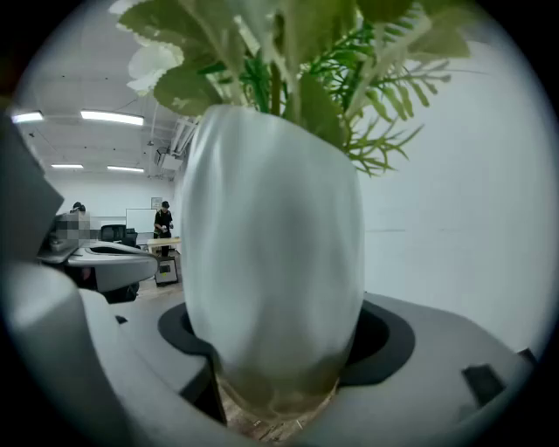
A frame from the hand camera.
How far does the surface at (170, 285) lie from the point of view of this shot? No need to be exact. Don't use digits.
one thousand nine hundred eighty millimetres
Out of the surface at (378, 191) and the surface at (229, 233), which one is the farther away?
the surface at (378, 191)
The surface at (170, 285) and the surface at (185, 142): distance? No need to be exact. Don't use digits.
three thousand one hundred thirty-three millimetres
